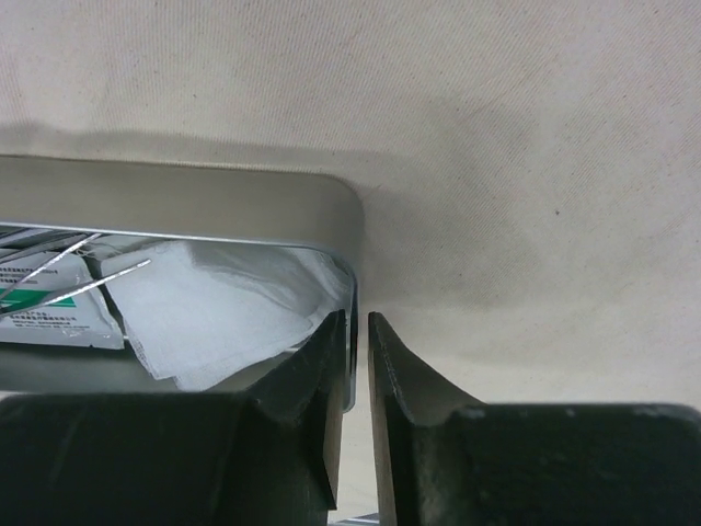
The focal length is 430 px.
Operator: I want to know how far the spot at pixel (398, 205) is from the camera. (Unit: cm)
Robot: Looks like 12.3 cm.
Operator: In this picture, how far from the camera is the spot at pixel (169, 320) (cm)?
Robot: 15.0 cm, roughly.
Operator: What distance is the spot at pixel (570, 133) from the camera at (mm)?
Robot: About 104 mm from the camera.
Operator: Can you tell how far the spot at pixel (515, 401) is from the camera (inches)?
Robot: Maybe 8.0 in.
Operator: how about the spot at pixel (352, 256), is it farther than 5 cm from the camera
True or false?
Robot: True.
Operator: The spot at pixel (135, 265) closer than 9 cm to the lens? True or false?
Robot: False.
